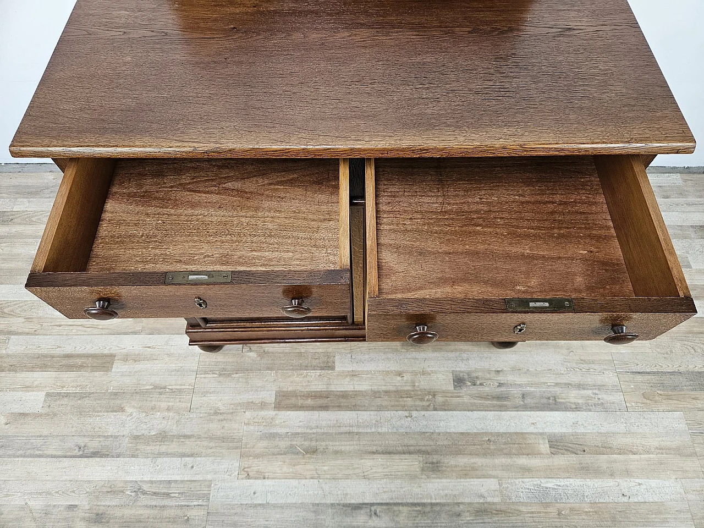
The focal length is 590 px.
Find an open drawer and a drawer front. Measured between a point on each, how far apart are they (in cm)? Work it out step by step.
Open drawer: at (518, 251), depth ≈ 91.4 cm
Drawer front: at (519, 322), depth ≈ 82.2 cm
Difference in the image plane ≈ 10.2 cm
Depth difference = 91.4 − 82.2 = 9.2 cm
Distance = √(difference in the image plane² + depth difference²) = √(10.2² + 9.2²) = 13.7 cm
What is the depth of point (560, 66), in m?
0.863
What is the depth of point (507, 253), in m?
0.914
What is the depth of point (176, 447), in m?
1.162
